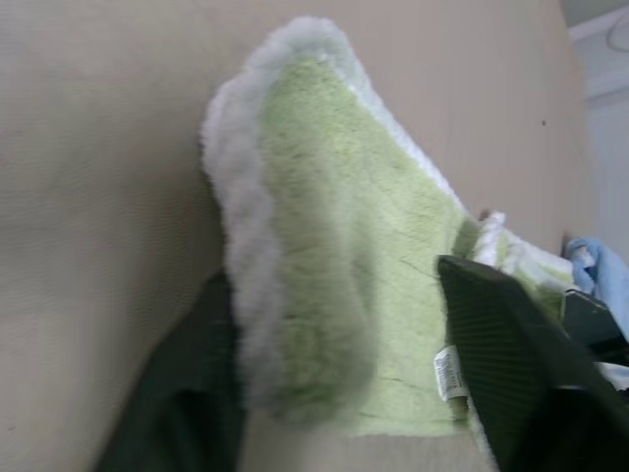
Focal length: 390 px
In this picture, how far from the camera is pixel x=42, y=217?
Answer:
0.081 meters
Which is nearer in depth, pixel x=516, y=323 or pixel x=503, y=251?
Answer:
pixel x=516, y=323
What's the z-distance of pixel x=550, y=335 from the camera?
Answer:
0.066 meters
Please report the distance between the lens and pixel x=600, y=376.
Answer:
0.063 meters
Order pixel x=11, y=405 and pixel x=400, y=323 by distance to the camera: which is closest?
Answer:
pixel x=11, y=405
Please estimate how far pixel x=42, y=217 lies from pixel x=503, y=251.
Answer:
0.219 meters
